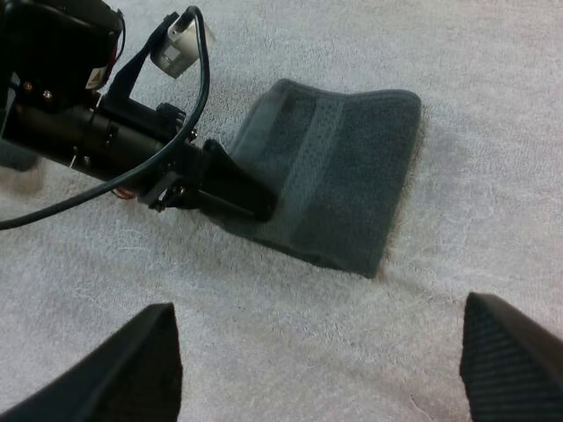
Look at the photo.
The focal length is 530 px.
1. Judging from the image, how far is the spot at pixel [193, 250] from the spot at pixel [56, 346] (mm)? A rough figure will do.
141
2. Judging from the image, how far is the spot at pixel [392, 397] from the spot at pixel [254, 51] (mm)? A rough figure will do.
332
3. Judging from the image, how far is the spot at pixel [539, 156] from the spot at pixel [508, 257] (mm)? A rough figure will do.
81
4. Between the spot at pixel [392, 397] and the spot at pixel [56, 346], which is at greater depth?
spot at pixel [56, 346]
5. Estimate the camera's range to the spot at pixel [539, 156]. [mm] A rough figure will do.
395
